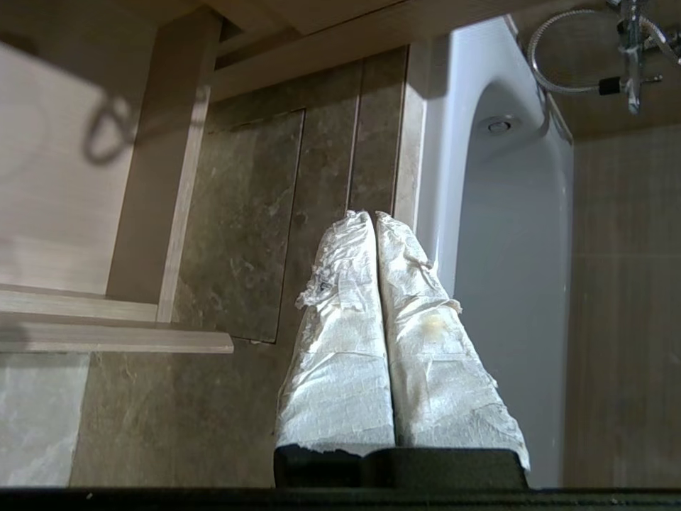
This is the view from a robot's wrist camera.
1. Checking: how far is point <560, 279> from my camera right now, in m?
1.052 m
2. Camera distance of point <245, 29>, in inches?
21.0 in
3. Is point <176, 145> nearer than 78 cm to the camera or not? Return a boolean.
true
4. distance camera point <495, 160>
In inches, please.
38.8 in
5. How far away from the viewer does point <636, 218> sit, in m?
1.093 m
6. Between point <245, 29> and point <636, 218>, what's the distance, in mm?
1004 mm
